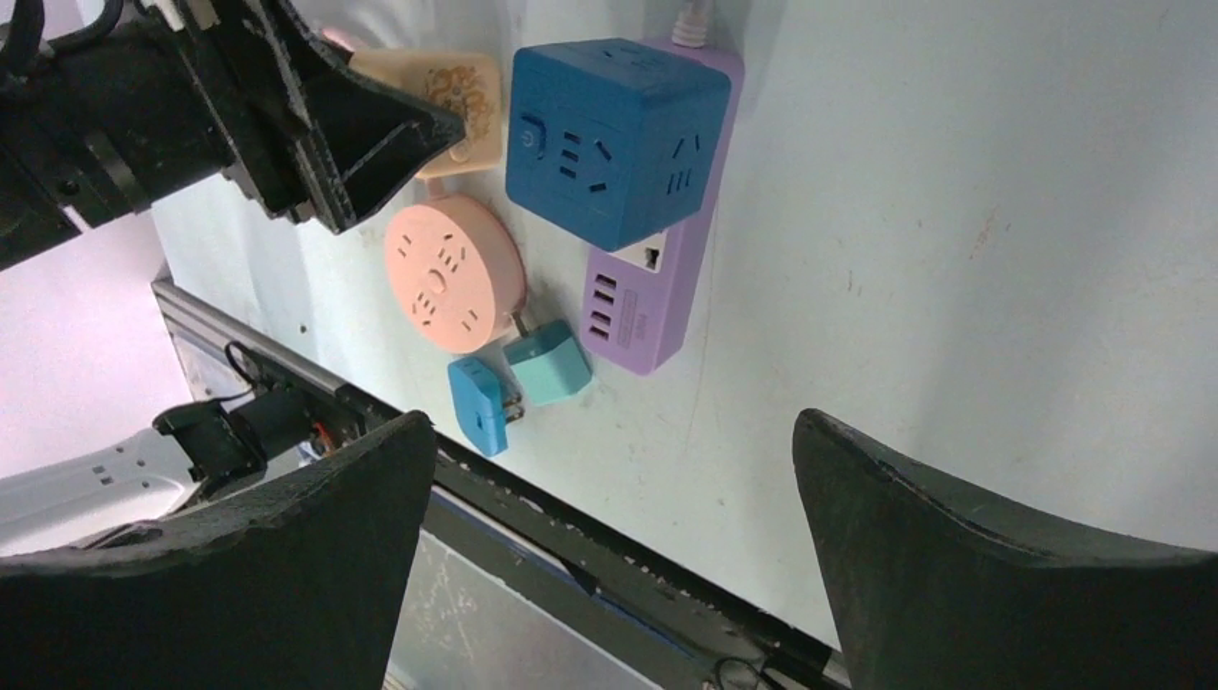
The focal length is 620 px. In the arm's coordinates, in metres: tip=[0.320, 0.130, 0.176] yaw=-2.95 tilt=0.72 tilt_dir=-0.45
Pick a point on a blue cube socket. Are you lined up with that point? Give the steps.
Blue cube socket: at (619, 107)
Where the gripper would land if it went straight down: (835, 237)
Error right in the image ≈ -0.049 m
Error up in the image ≈ 0.061 m
Image right, in the arm's axes = (cos(yaw), sin(yaw)) = (cos(-2.95), sin(-2.95)) = (-0.982, -0.190)
Image up, in the arm's axes = (-sin(yaw), cos(yaw)) = (0.190, -0.982)
Move = error right · image right + error up · image up = -0.049 · (-0.982, -0.190) + 0.061 · (0.190, -0.982) = (0.060, -0.051) m
Target = tip + move = (0.320, 0.130) + (0.060, -0.051) = (0.380, 0.079) m
Length of the move = √(0.060² + (-0.051)²) = 0.079 m
Lined up (within 0.02 m)? 0.079 ≥ 0.02, so no
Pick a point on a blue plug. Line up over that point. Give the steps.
Blue plug: at (489, 410)
Where the gripper would land if it went straight down: (835, 237)
Error right in the image ≈ -0.205 m
Error up in the image ≈ -0.151 m
Image right, in the arm's axes = (cos(yaw), sin(yaw)) = (cos(-2.95), sin(-2.95)) = (-0.982, -0.190)
Image up, in the arm's axes = (-sin(yaw), cos(yaw)) = (0.190, -0.982)
Move = error right · image right + error up · image up = -0.205 · (-0.982, -0.190) + (-0.151) · (0.190, -0.982) = (0.173, 0.187) m
Target = tip + move = (0.320, 0.130) + (0.173, 0.187) = (0.493, 0.317) m
Length of the move = √(0.173² + 0.187²) = 0.255 m
Lined up before moving (within 0.02 m)? 0.255 ≥ 0.02, so no
